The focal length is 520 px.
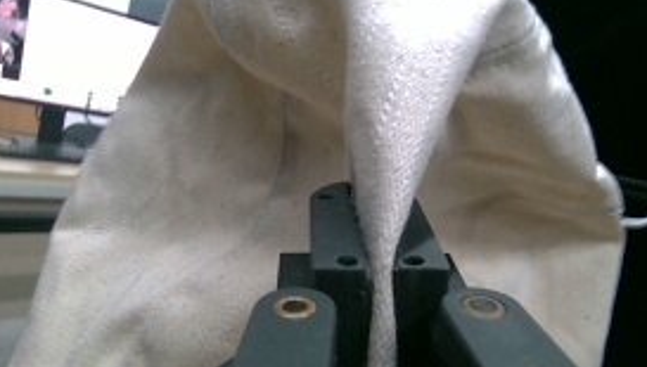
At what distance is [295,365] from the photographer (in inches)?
2.39

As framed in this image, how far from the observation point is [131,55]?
192.0cm

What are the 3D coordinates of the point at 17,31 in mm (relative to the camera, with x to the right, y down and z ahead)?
(-982, -487, 1620)

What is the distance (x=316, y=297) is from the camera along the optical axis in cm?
7.5

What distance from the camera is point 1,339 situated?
1820 millimetres

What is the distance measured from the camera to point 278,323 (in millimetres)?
69

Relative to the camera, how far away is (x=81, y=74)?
5.886 ft

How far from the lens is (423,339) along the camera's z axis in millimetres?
83

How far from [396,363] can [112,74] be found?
6.587 feet

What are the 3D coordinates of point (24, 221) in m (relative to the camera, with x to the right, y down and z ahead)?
(-0.652, 0.083, 1.094)

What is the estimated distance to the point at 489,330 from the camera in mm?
67

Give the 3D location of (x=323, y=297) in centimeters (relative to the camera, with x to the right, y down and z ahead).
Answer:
(0.0, 1.7, 7.5)

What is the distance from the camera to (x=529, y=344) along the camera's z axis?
0.064 meters
